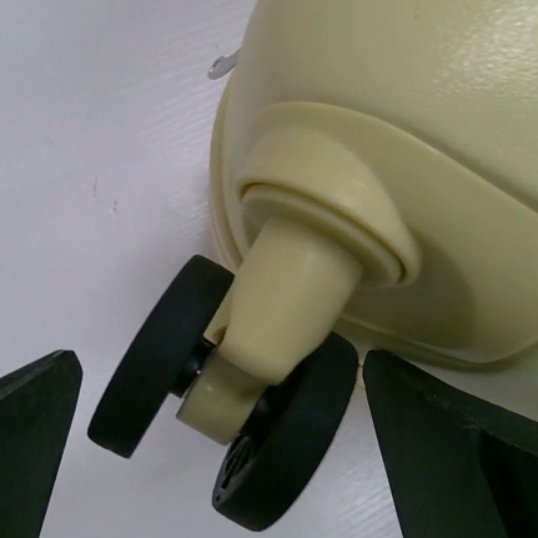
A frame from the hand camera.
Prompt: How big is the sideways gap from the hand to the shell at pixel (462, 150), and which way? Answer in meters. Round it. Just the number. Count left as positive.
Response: -0.05

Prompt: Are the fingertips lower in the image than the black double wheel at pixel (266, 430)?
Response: no

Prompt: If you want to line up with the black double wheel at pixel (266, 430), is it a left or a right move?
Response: right

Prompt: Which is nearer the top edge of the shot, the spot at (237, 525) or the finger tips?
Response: the finger tips

